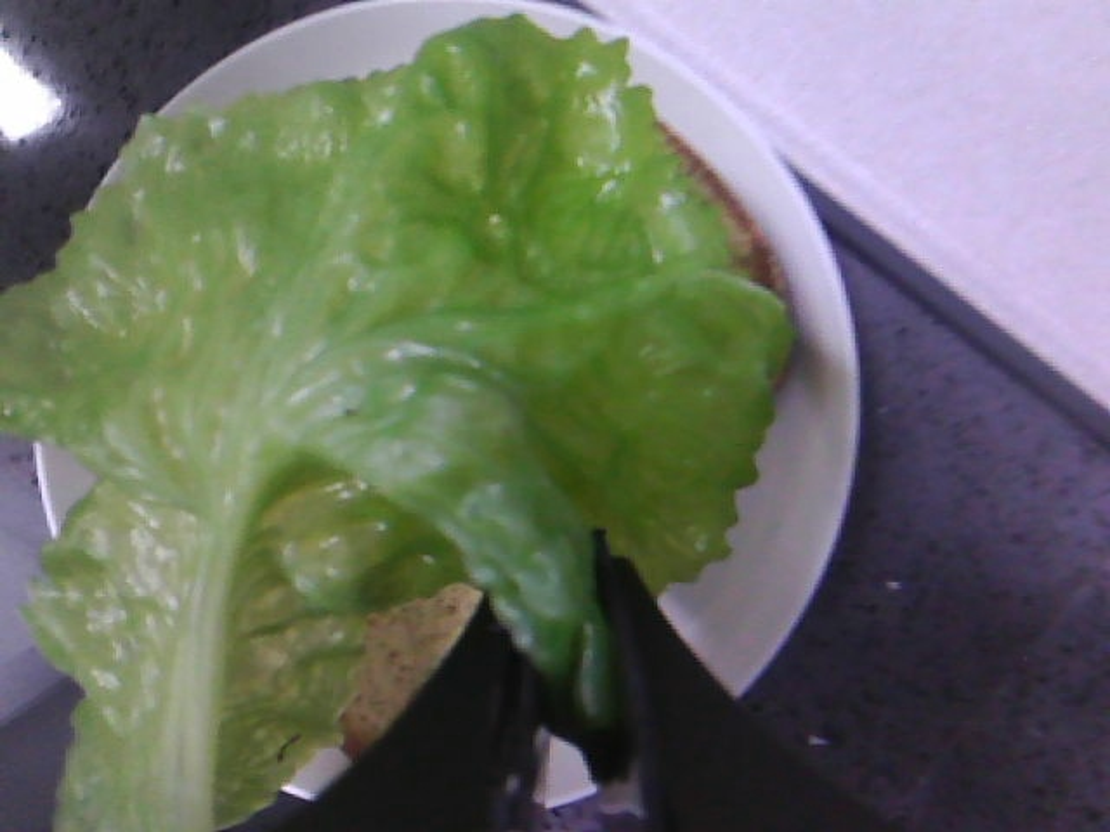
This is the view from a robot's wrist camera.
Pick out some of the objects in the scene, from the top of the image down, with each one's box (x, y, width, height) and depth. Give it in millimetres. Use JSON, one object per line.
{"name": "white plate", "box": [38, 0, 821, 804], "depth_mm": 180}
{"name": "white cutting board", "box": [588, 0, 522, 406], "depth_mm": 194}
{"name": "brown bread slice", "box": [340, 128, 446, 628], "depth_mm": 179}

